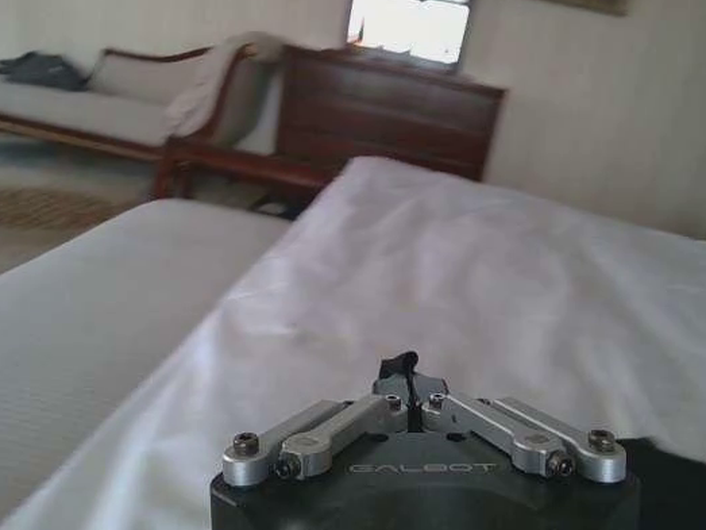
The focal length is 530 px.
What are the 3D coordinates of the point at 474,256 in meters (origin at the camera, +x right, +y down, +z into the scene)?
(0.183, -0.013, 0.794)

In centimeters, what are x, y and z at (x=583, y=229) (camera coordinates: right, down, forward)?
(48.7, -7.5, 110.1)

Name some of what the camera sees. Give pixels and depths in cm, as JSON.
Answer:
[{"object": "dresser", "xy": [389, 103], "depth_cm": 277.0}]

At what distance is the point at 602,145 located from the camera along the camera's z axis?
3.159 m

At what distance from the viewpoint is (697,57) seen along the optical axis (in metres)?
2.940

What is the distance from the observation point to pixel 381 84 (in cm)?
274.7

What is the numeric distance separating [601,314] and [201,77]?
8.466 ft

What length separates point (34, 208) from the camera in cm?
237.8

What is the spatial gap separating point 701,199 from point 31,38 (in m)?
4.208

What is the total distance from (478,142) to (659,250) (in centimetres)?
182.6

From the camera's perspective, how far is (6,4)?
10.626 feet

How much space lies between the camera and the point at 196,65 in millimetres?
3134

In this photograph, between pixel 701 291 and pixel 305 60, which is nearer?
pixel 701 291

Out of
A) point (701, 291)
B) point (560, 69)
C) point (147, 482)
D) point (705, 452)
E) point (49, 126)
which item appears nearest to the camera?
point (147, 482)

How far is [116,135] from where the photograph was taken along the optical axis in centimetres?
272.5

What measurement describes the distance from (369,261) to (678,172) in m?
3.174

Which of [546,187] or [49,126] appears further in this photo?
[546,187]

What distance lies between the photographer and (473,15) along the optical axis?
2.977 meters
